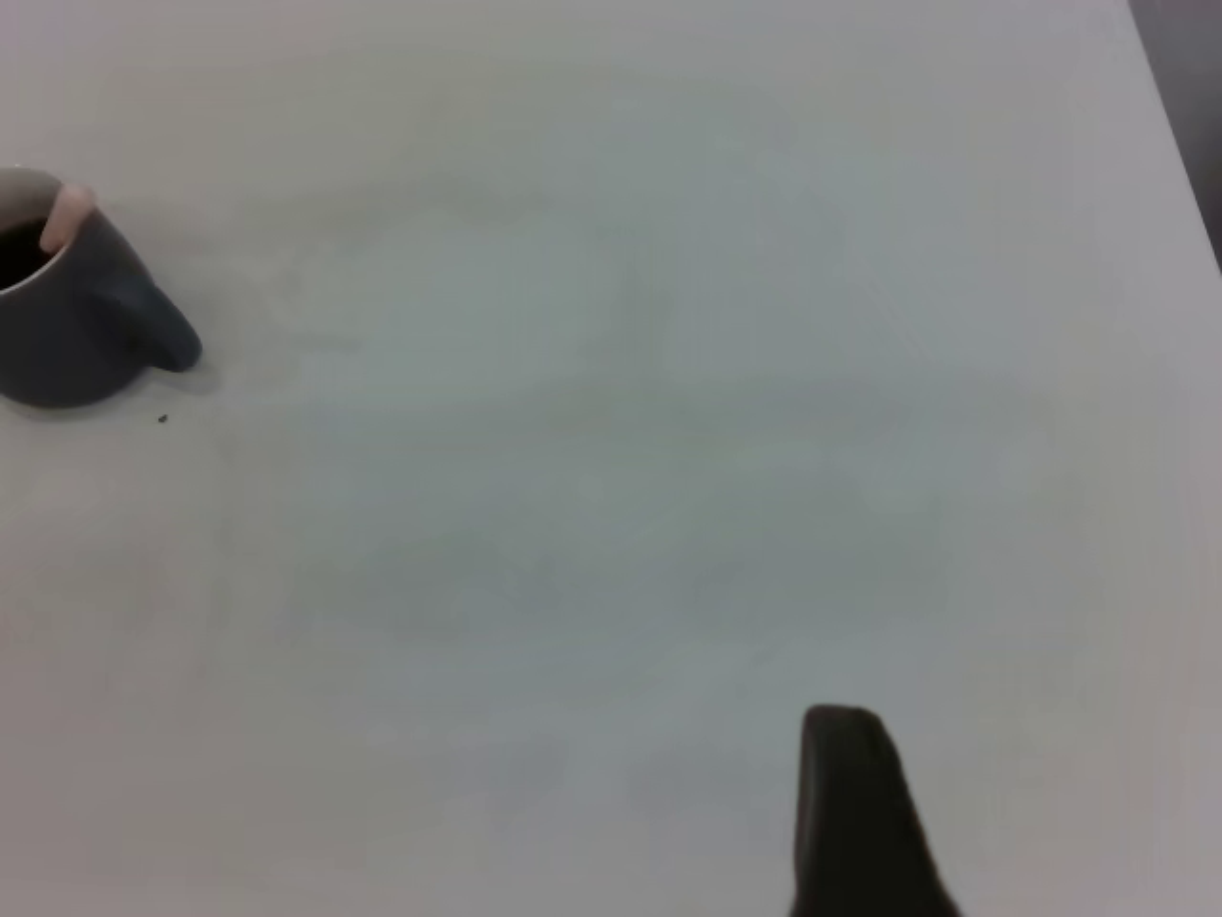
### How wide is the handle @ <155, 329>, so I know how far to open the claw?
0.9 in

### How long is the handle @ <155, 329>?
1.8 in

